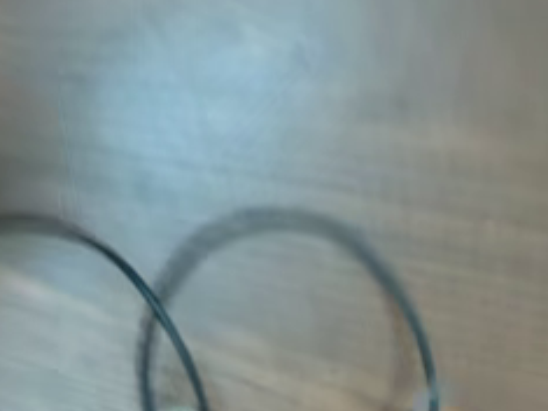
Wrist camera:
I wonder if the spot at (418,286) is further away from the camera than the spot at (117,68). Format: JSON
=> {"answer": true}
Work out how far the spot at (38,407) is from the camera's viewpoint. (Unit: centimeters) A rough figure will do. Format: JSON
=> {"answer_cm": 31}
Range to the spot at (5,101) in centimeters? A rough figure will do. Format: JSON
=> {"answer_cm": 28}
